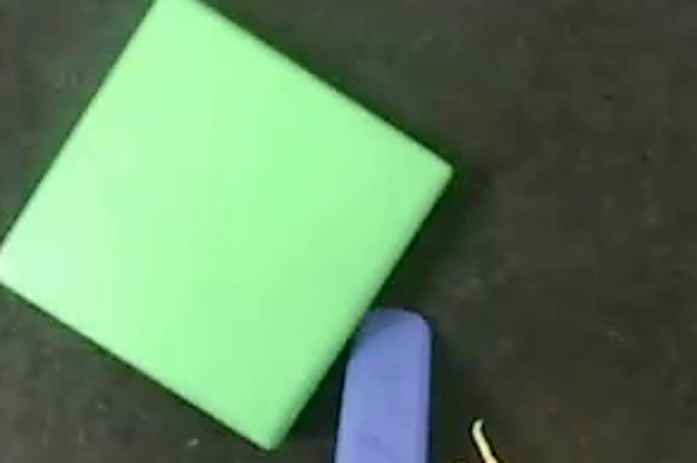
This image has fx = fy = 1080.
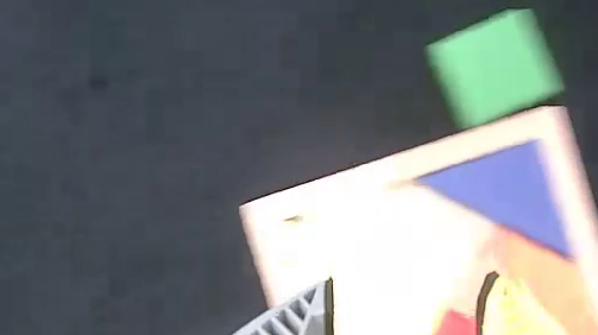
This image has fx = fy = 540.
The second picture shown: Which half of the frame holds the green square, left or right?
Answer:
right
